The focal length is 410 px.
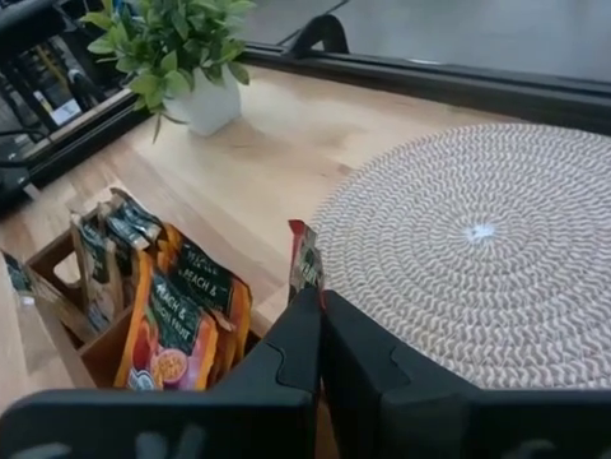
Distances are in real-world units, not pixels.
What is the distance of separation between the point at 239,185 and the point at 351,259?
0.473 ft

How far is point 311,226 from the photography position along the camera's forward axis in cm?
26.6

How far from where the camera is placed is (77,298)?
24.6 centimetres

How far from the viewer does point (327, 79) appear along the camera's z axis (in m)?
0.432

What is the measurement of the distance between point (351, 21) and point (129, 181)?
2.982 metres

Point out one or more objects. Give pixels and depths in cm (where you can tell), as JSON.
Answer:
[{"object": "tea sachet", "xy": [306, 265]}, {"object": "orange sachets", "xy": [175, 334], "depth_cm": 16.6}, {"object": "wooden tray", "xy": [97, 355], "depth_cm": 19.4}]

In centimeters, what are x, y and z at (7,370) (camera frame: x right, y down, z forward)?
(-20.6, 9.7, 26.8)

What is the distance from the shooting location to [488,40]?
210.9cm

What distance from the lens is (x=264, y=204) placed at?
31.4 cm

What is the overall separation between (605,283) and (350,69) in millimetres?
287

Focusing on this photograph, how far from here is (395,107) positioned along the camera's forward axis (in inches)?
13.90

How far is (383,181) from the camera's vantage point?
27.8 cm

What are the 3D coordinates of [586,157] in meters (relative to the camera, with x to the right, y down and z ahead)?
(0.155, -0.040, 0.239)

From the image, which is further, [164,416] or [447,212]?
[447,212]

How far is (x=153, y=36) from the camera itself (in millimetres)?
351

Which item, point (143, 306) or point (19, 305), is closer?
point (143, 306)

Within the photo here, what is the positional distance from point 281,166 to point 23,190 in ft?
1.085

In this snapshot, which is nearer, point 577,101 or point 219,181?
point 577,101
